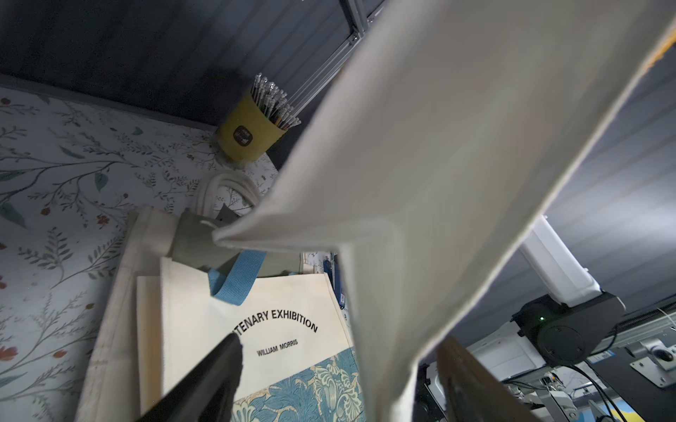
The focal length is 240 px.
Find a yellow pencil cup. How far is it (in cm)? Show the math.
Pixel: (247, 134)
Edge pixels: (225, 153), (264, 114)
Size in the image = √((264 − 225)² + (153 − 114)²) = 55 px
Real size ≈ 12.7 cm
Depth = focal length × real size / size in the image = 240 × 12.7 / 55 = 55.4 cm
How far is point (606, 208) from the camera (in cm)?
59.3
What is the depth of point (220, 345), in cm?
8.5
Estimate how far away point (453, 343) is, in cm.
8.2
